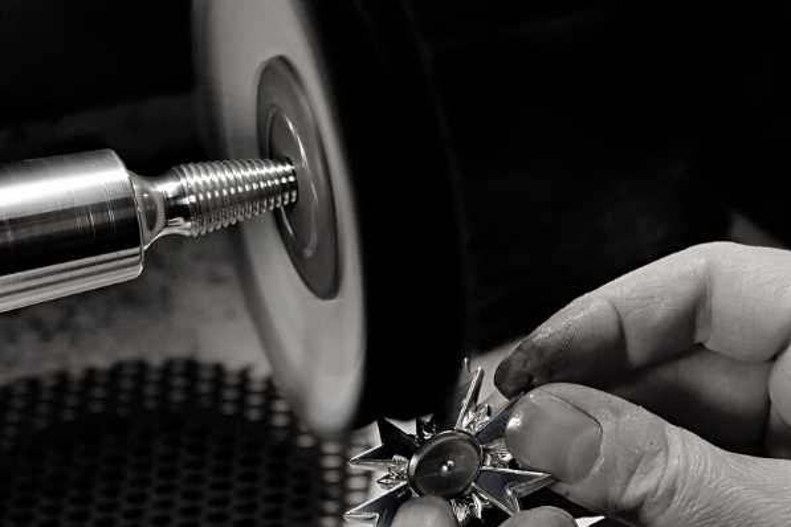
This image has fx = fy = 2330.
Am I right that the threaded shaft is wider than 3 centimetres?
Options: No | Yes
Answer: No
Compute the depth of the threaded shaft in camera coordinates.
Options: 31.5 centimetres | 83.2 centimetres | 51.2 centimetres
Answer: 51.2 centimetres
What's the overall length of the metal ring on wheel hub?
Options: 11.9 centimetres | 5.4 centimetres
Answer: 5.4 centimetres
